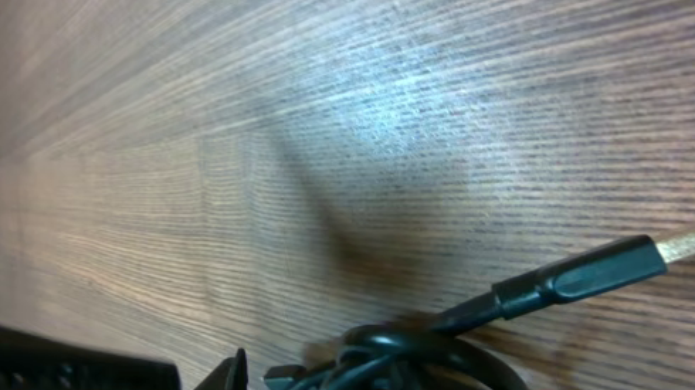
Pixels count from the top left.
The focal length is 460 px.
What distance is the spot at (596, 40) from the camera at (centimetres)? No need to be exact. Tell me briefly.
11 cm, roughly.

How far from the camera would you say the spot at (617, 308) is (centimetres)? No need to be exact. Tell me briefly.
That's 11 cm.

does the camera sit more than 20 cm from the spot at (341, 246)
No

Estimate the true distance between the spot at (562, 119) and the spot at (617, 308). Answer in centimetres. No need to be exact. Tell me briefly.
Estimated: 5 cm.

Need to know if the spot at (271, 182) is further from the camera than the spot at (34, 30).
No

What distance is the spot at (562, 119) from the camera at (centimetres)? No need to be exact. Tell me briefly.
12 cm.

